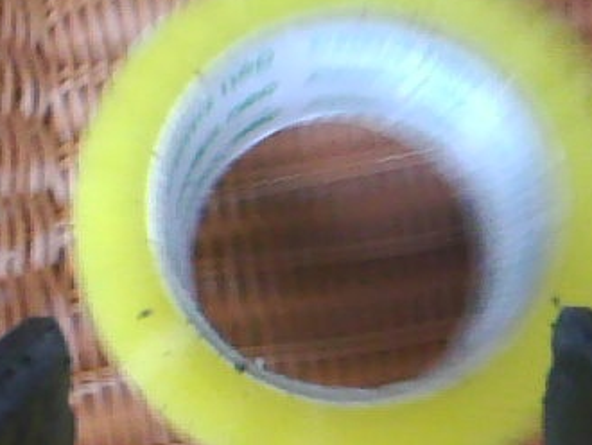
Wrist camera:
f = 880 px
Tell me by how much the yellow tape seen at (348, 214) is farther from the camera than the spot at pixel (347, 61).
Roughly 4.4 cm farther from the camera.
Does the spot at pixel (435, 45) appear closer to the camera than the spot at pixel (97, 420) in this picture? Return a boolean.
True
Estimate how far the yellow tape seen at (348, 214) lies from the spot at pixel (212, 126) in the physical scene.
approx 5.7 cm
Tell me the distance between the camera and the spot at pixel (413, 70).
Its depth is about 20.2 cm.
Of the spot at pixel (243, 169) and the spot at pixel (305, 74), which is a longer way from the camera?
The spot at pixel (243, 169) is further.
